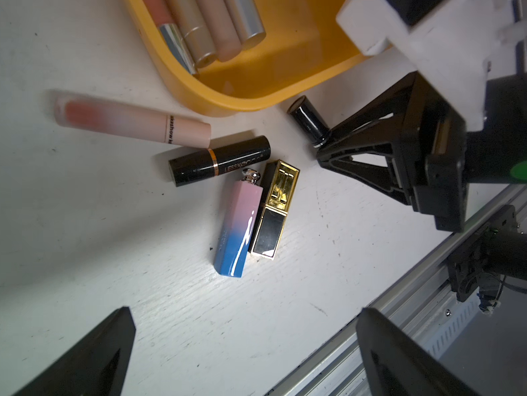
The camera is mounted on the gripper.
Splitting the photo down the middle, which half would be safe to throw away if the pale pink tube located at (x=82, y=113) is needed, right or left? right
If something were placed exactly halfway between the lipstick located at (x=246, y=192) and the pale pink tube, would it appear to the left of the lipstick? yes
